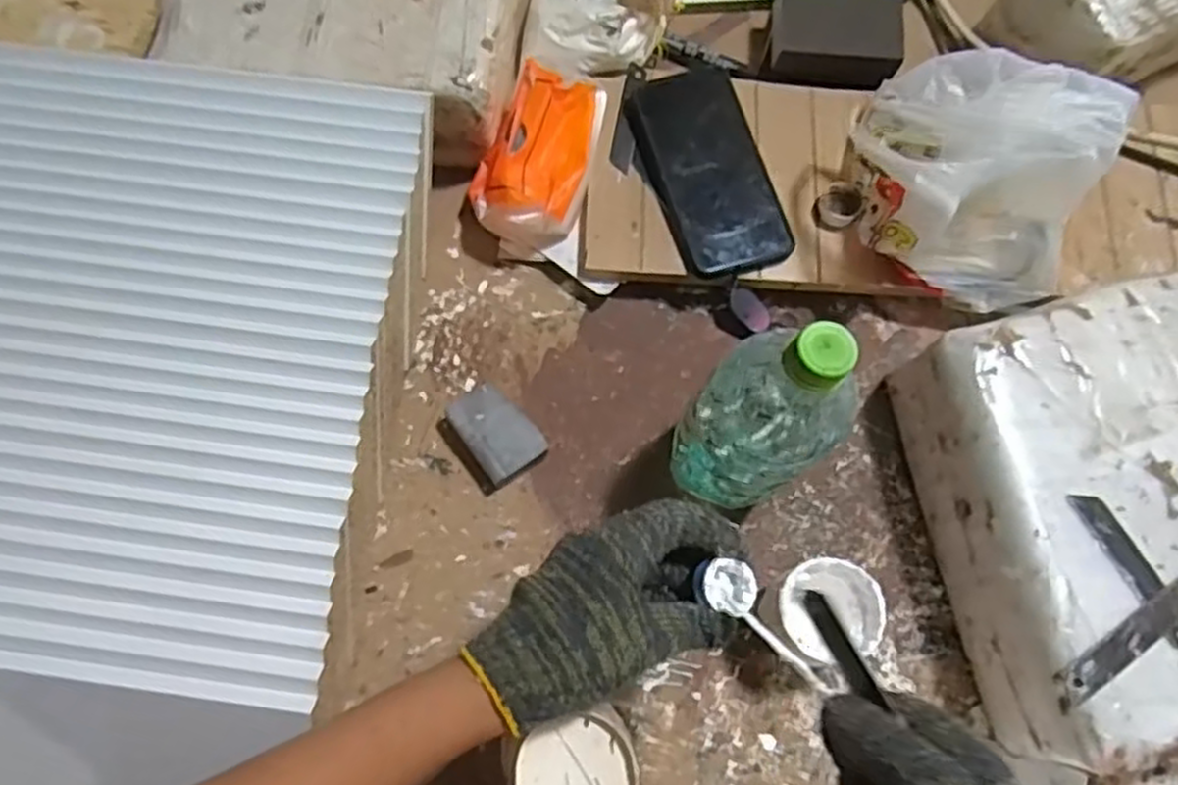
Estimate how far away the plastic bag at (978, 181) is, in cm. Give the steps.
Edges: (1071, 67), (959, 306)
Physical span across the view ≈ 18.7 cm
Span in pixels = √((1071 − 959)² + (306 − 67)²) = 264 px
Focal length ≈ 750 px
Distance = focal length × physical span ÷ span in pixels = 750 × 18.7 ÷ 264 = 53.1 cm
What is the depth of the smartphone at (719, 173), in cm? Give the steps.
Edges: (668, 75), (748, 272)
Physical span across the view ≈ 16.5 cm
Span in pixels = √((748 − 668)² + (272 − 75)²) = 213 px
Distance = focal length × physical span ÷ span in pixels = 750 × 16.5 ÷ 213 = 58.1 cm
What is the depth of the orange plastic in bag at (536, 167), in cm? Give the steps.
Edges: (586, 79), (515, 250)
Physical span across the view ≈ 14.7 cm
Span in pixels = √((586 − 515)² + (250 − 79)²) = 185 px
Distance = focal length × physical span ÷ span in pixels = 750 × 14.7 ÷ 185 = 59.6 cm
